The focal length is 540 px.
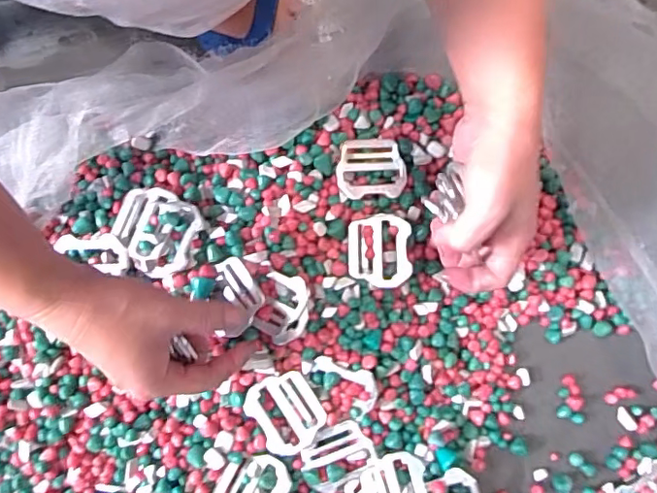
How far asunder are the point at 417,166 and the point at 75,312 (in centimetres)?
29.3

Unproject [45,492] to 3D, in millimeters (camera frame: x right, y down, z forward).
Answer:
(-211, 183, 393)

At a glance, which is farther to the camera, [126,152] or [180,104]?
[126,152]

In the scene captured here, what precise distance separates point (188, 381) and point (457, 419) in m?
0.22

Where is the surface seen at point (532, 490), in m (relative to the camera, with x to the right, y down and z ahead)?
(0.159, 0.191, 0.432)

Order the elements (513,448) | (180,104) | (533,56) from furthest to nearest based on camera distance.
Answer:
1. (513,448)
2. (180,104)
3. (533,56)

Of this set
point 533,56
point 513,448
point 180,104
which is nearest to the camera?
point 533,56

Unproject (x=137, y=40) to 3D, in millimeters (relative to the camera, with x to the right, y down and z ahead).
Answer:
(-133, -143, 370)

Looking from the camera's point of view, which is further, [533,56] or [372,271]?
[372,271]

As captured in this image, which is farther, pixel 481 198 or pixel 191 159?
pixel 191 159

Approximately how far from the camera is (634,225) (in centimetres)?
44.7

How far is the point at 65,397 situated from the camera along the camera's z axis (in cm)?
40.9

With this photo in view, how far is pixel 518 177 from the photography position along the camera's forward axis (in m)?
0.33

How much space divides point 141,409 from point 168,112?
0.747 feet

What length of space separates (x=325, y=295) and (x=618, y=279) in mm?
239

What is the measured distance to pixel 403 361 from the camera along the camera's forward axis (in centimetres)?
42.7

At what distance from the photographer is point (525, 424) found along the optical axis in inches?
17.43

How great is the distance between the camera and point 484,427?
43.6 cm

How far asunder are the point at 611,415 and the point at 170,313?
363mm

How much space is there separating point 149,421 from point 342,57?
1.035 feet

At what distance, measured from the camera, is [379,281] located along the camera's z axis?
1.380 feet

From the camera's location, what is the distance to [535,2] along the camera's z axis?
31.0 cm

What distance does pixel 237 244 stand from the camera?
16.32 inches
